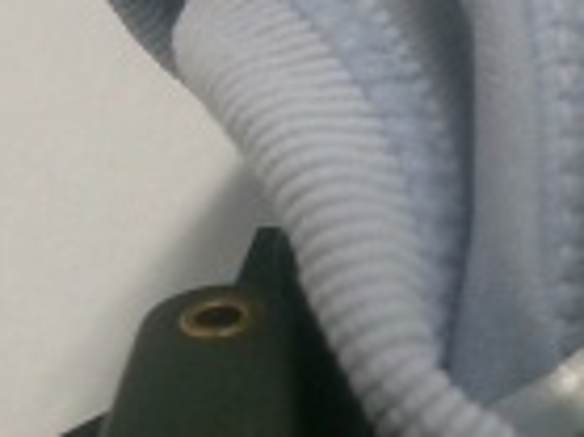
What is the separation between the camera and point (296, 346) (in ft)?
0.266

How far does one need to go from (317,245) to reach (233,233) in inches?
3.46

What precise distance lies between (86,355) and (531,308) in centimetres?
9.1

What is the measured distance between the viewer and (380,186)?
8.1cm

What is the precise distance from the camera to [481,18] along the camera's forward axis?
8.0 centimetres

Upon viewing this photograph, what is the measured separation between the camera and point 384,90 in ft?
0.278

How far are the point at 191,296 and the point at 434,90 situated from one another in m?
0.030

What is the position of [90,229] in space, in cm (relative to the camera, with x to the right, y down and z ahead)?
(-3.2, 0.2, 16.0)

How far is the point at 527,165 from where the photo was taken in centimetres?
7.7

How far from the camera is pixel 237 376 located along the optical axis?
2.96 inches

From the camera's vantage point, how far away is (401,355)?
0.073m

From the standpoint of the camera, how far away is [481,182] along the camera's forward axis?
0.079 metres

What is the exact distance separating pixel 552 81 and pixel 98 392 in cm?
9.3

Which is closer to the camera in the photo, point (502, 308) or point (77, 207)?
point (502, 308)

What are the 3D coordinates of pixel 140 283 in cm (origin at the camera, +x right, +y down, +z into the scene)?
(-2.4, 1.1, 15.7)

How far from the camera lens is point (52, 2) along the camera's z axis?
0.182m

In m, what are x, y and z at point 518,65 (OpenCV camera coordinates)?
(0.020, -0.013, 0.079)
